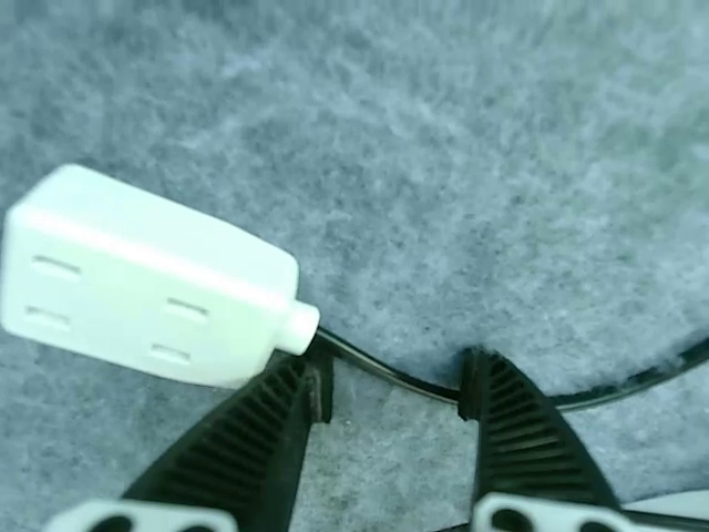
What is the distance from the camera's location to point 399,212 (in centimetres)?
10.2

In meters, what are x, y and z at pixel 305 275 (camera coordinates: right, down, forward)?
(-0.014, 0.002, 0.109)

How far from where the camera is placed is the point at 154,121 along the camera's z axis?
9.4 centimetres

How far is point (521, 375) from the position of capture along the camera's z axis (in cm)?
10.6

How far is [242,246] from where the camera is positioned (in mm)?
98

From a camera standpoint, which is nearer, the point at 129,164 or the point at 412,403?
the point at 129,164

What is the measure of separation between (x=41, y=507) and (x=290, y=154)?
0.435 feet

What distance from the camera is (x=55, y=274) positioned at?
0.086m

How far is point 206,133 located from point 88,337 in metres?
0.044

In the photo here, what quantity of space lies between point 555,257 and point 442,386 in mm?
41

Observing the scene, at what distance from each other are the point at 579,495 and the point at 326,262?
0.207ft

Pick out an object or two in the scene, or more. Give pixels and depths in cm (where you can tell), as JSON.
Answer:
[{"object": "white outlet socket block", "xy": [145, 293], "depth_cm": 8.9}, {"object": "thin black cord", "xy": [396, 377]}]

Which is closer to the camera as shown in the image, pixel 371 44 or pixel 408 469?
pixel 371 44

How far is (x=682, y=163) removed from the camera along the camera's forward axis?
97 millimetres

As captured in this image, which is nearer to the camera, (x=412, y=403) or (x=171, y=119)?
(x=171, y=119)

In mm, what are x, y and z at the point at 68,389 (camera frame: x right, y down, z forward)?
(-75, 31, 125)

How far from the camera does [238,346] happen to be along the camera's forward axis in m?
0.098

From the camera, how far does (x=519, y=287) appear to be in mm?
109
